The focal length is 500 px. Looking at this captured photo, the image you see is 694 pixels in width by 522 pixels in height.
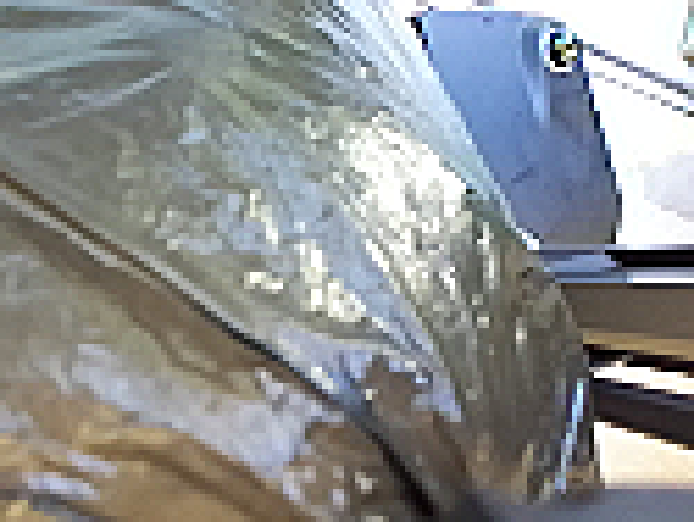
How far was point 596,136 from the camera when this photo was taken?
0.62m

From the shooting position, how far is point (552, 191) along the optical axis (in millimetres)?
586

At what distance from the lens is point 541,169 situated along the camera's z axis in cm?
58.1

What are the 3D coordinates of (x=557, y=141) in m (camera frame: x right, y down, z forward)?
(0.239, -0.136, 0.593)

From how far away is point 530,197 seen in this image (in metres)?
0.57

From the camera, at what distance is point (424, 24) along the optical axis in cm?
52.9

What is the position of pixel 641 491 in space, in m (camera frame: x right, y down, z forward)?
(0.033, 0.026, 0.059)

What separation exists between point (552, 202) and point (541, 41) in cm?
18.2

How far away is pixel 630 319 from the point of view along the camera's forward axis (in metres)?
0.23

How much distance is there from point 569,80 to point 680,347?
46.6cm

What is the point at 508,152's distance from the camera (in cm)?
56.3

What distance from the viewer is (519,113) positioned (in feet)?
1.87

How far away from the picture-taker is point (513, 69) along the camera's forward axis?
572mm

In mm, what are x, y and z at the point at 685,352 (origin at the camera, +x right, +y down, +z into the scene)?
(141, 38, 221)
